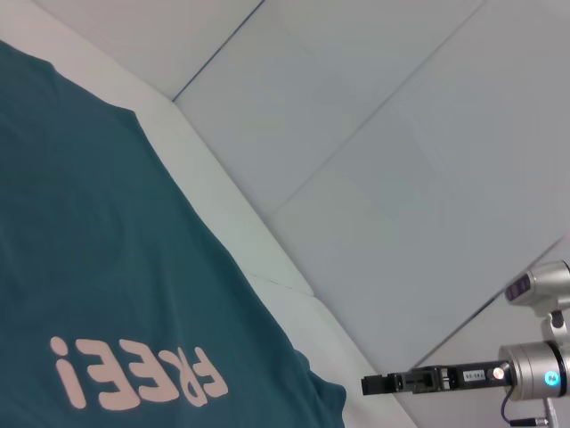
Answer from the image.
Q: Which is further off, point (187,358) or point (292,68)? Answer in a sentence.
A: Point (292,68) is farther.
Q: Camera distance of point (77,275), in inches? Round it. Tell me briefly.
A: Depth: 16 inches.
Q: distance from camera to point (229,98), in inches? Round it. Answer in a sentence.
A: The depth is 45 inches.
Q: Between point (158,57) and point (506,226), which is nearer the lens? Answer in a sentence.
A: Point (506,226) is the nearer one.
Q: So how far away from us is point (310,253) in this picture, in inches? Round it. Tell me briefly.
A: Close to 38 inches.
